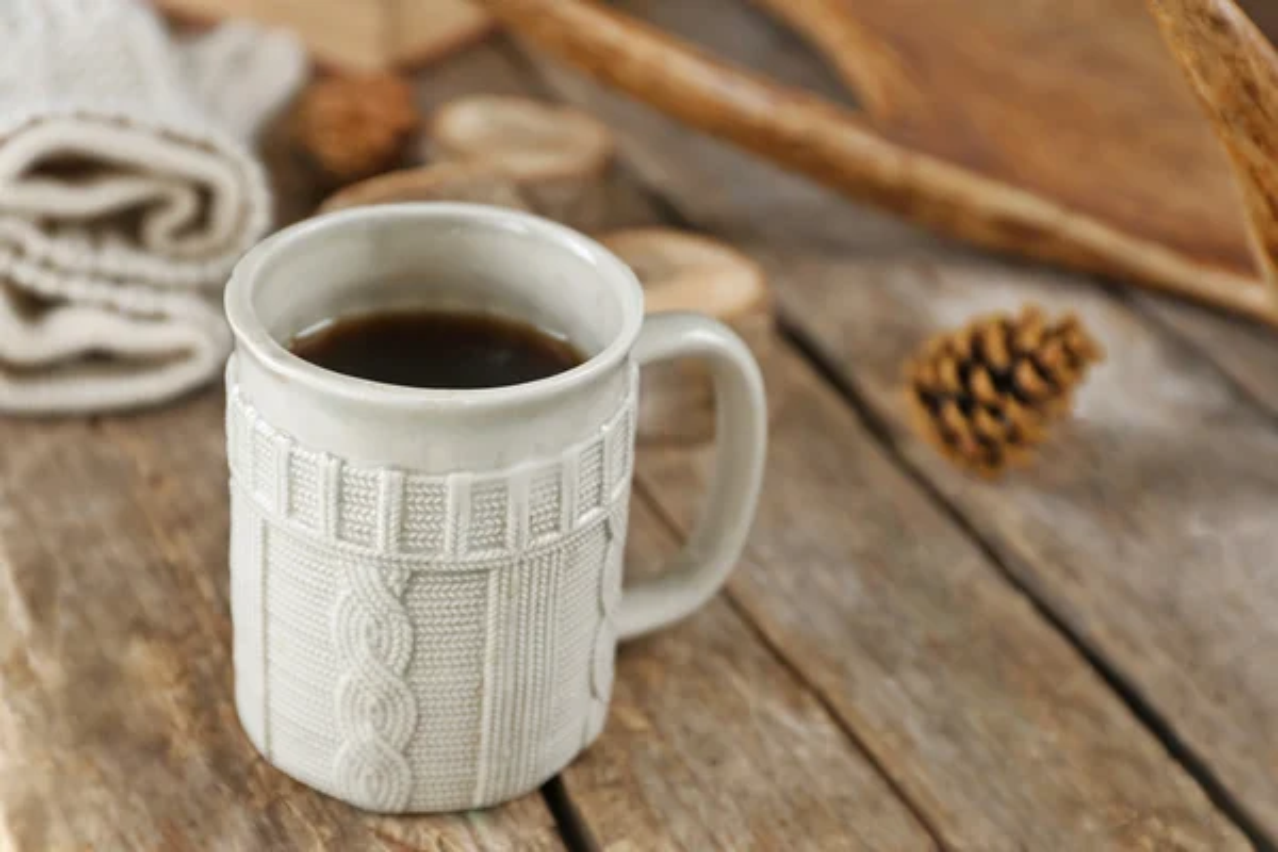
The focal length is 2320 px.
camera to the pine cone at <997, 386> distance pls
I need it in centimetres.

62.1 centimetres

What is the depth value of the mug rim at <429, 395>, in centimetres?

44.0 centimetres

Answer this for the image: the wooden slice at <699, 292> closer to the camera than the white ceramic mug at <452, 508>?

no

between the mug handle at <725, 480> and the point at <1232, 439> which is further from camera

the point at <1232, 439>

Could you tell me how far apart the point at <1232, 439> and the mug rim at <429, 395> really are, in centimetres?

29.3 centimetres

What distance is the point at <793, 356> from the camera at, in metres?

0.672 metres

